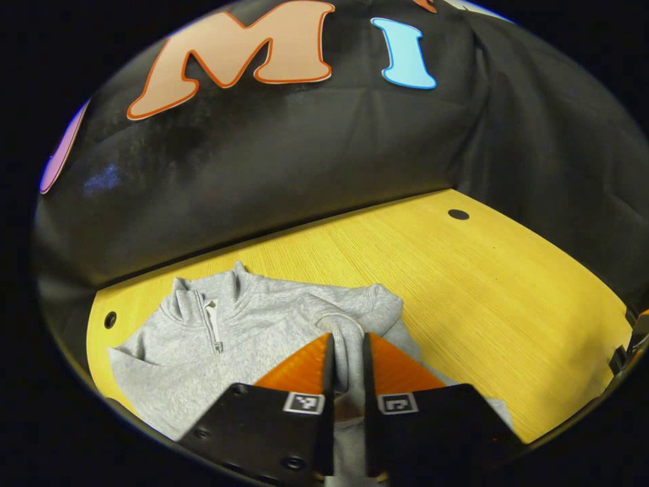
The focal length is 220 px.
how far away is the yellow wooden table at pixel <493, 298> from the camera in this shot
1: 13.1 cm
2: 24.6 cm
2
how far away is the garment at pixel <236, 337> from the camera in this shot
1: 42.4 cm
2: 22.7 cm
2
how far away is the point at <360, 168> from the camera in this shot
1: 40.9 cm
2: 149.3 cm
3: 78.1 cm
1
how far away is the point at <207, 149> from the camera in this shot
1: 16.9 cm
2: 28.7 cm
2
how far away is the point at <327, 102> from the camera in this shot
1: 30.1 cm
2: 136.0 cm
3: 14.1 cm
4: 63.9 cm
1
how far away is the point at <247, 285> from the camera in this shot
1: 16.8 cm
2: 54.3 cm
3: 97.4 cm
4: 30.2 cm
4
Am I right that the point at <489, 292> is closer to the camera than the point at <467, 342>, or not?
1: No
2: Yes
1
